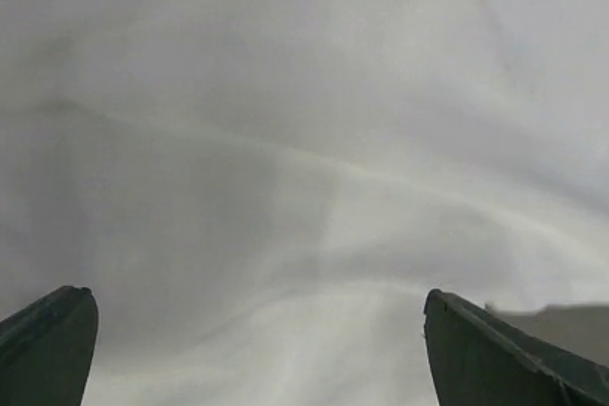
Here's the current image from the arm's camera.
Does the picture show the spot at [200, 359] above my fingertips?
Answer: No.
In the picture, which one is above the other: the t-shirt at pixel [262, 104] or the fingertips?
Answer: The t-shirt at pixel [262, 104].
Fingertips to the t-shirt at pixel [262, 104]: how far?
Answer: 62 millimeters.
